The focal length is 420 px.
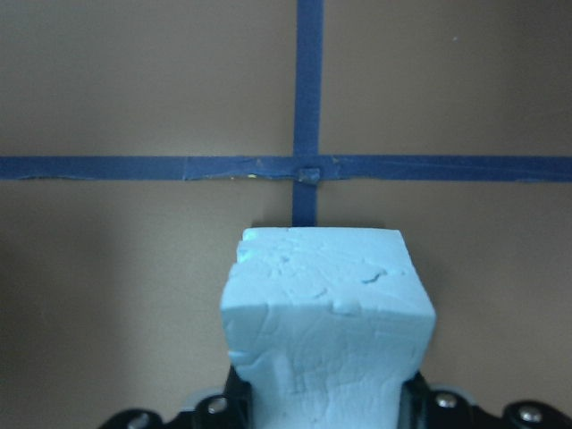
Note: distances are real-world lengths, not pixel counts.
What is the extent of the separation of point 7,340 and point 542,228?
0.774 feet

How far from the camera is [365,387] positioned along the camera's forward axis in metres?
0.127

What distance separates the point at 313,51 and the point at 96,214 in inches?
4.39

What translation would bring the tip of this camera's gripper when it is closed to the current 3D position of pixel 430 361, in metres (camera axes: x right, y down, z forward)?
(0.048, 0.004, 0.015)

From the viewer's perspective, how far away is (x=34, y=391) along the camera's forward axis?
0.634ft

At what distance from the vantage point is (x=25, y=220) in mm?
179

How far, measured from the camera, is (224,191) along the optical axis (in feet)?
0.559

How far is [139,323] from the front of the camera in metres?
0.183

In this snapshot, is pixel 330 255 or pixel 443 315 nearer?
pixel 330 255

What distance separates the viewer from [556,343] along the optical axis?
0.169m

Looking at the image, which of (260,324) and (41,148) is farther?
(41,148)

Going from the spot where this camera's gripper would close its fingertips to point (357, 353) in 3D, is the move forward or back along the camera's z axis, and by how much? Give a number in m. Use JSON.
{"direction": "back", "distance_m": 0.037}

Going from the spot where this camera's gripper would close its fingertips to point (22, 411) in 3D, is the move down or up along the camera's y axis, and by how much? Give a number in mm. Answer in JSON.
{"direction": "down", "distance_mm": 36}

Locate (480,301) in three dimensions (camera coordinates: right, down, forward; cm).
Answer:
(7.8, 3.5, 16.9)

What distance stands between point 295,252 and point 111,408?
0.123 meters

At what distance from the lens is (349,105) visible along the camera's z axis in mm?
161

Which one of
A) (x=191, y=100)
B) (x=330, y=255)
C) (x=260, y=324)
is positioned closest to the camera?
(x=260, y=324)

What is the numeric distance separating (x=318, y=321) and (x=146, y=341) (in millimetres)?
100

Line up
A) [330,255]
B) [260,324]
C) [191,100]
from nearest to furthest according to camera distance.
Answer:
1. [260,324]
2. [330,255]
3. [191,100]

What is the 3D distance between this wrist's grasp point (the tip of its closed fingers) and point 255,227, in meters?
0.059

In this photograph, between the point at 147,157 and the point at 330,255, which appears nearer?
the point at 330,255

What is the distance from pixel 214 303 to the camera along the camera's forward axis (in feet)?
0.586

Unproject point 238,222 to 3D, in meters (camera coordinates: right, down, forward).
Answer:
(-0.021, 0.003, 0.172)

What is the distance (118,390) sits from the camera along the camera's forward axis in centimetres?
18.9

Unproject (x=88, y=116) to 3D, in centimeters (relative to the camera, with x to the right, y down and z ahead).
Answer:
(-8.2, -4.0, 17.0)

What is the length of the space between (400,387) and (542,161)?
101 millimetres
